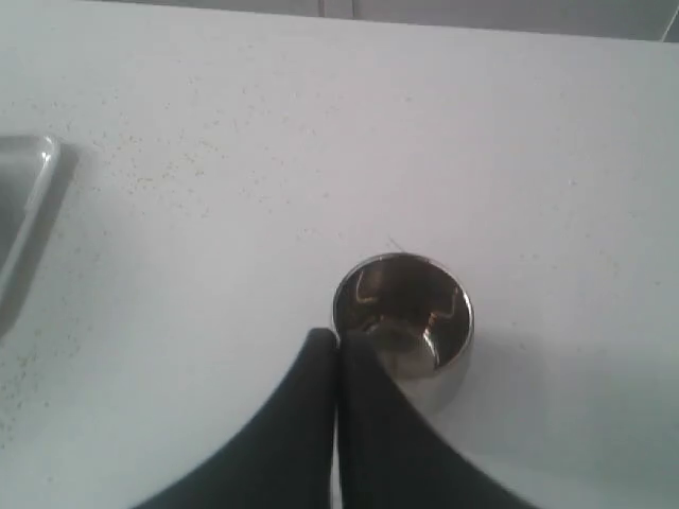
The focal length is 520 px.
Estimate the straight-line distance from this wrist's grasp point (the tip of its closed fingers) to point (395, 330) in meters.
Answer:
0.20

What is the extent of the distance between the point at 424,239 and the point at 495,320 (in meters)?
0.07

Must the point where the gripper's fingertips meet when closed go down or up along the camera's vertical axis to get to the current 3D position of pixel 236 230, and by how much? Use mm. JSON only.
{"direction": "up", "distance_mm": 33}

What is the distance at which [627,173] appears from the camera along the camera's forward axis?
1.284 feet

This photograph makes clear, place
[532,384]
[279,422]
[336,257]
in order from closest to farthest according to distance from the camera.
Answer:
1. [279,422]
2. [532,384]
3. [336,257]

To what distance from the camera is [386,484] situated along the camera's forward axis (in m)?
0.06

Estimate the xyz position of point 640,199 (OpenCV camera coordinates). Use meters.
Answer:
(0.215, -0.023, 0.376)

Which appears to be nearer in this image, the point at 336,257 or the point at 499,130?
the point at 336,257

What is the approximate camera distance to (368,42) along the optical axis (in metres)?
0.50

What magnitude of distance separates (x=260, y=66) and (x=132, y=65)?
122 mm

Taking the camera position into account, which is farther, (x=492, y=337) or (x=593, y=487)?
(x=492, y=337)

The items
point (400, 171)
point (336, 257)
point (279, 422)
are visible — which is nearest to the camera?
point (279, 422)

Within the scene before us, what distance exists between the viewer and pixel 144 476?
0.28m

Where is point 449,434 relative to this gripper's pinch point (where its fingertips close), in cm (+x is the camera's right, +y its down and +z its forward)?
(6.1, 7.9, 16.8)

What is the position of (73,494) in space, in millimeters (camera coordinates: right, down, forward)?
(-140, 139, 279)

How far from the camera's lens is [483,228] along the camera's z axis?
0.37 meters

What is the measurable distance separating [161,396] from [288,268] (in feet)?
0.36

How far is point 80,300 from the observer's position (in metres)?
0.35

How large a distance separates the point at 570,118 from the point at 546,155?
0.05 meters

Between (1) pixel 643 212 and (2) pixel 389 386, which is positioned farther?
(1) pixel 643 212

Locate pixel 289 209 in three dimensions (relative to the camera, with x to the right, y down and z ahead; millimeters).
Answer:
(-36, -17, 386)

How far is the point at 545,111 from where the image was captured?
435mm

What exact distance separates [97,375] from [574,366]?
28.3cm

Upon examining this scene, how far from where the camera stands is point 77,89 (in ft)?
1.57

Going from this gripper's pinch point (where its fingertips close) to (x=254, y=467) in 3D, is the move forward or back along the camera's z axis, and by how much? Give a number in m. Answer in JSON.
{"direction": "back", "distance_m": 0.052}

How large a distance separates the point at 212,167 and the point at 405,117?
0.16 meters

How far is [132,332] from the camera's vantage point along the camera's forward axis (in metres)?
0.33
